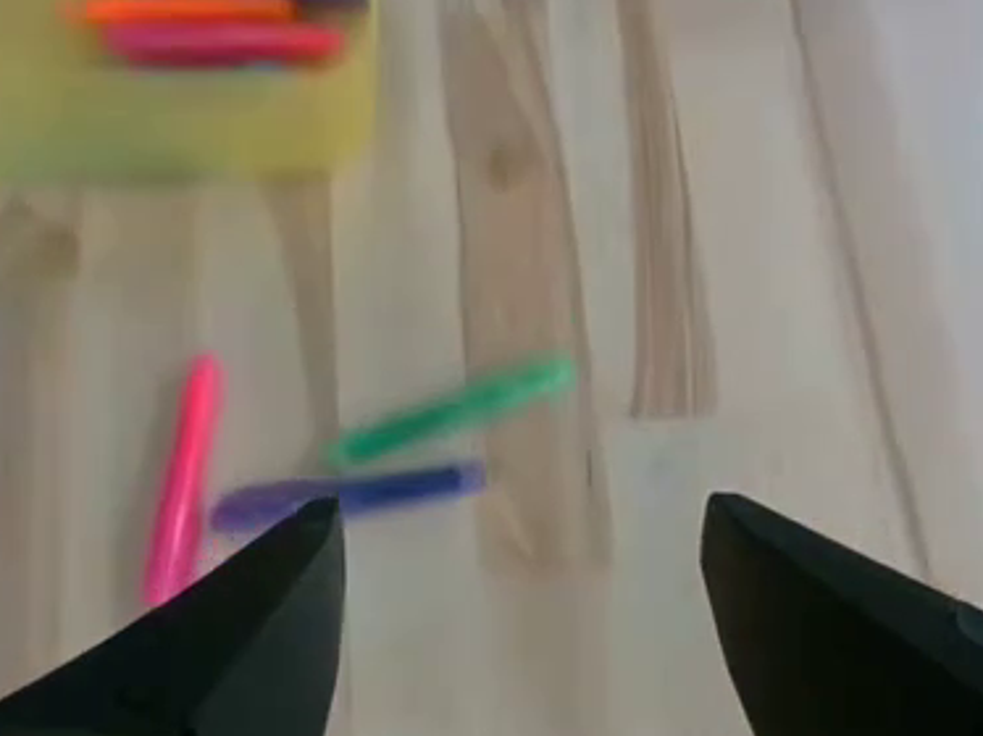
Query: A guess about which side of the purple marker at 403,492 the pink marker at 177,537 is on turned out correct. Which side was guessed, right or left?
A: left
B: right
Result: A
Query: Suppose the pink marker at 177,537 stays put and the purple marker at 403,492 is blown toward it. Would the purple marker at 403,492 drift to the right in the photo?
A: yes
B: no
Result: B
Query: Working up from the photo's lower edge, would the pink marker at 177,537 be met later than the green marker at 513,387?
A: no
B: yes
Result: A
